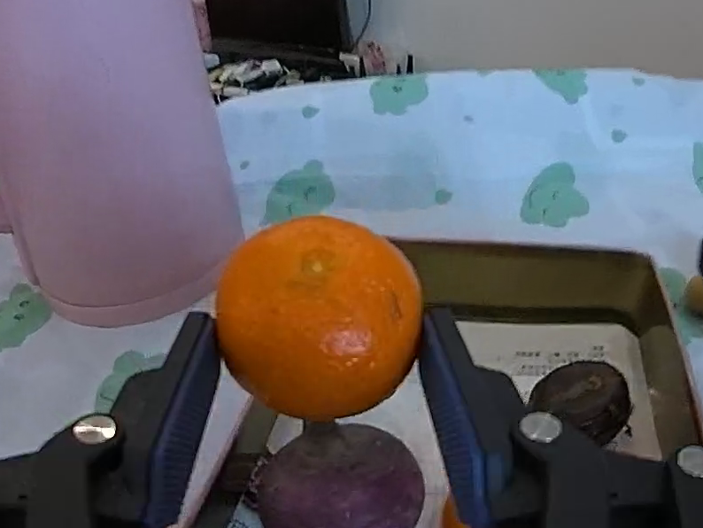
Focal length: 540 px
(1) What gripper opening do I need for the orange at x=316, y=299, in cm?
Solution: Roughly 4.3 centimetres
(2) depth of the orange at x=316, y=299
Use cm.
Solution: Roughly 10.4 centimetres
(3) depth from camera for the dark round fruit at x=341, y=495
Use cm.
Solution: Roughly 13.0 centimetres
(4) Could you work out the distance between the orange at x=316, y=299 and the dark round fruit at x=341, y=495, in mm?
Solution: Roughly 67 millimetres
